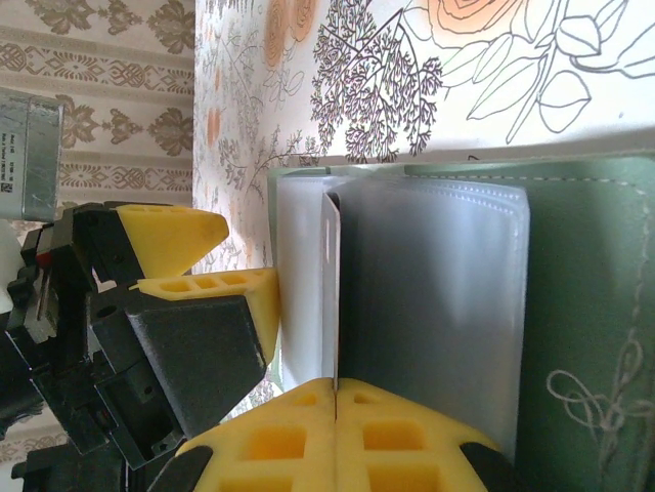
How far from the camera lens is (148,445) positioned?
0.142m

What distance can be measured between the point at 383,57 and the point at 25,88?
573 mm

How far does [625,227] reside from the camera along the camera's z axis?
0.056 m

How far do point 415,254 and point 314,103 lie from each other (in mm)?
92

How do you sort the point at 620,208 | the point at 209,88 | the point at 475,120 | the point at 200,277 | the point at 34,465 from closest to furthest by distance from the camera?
the point at 620,208 → the point at 475,120 → the point at 200,277 → the point at 34,465 → the point at 209,88

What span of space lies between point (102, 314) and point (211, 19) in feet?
1.162

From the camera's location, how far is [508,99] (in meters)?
0.076

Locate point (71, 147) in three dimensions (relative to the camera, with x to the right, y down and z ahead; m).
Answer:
(-0.349, -0.133, 0.533)

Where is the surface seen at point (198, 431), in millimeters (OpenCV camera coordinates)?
(-49, 68, 146)

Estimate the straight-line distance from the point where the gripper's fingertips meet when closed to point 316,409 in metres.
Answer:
0.019

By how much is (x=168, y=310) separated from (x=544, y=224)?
0.109 meters

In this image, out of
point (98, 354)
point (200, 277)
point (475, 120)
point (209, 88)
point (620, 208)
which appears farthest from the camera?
point (209, 88)

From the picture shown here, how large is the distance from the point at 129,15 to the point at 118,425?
570mm

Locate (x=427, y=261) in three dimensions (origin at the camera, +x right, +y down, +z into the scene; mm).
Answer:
(22, 4, 91)

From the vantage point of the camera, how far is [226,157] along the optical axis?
327 millimetres

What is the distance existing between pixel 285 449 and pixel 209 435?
1.4cm

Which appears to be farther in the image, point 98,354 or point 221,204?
point 221,204

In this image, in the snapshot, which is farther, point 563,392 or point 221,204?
point 221,204

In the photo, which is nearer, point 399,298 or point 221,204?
point 399,298

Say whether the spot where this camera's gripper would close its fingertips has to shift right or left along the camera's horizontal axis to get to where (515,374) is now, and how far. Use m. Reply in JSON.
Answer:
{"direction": "right", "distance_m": 0.032}

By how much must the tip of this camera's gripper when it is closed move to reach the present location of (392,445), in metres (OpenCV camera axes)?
(0.010, 0.001, -0.021)

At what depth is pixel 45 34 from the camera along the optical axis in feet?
1.619

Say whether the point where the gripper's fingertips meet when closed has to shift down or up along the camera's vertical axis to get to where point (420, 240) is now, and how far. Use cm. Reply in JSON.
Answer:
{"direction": "up", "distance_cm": 3.7}

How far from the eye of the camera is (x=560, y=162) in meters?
0.064

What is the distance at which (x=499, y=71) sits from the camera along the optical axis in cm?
7.7

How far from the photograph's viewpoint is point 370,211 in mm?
112

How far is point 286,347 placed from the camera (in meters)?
0.168
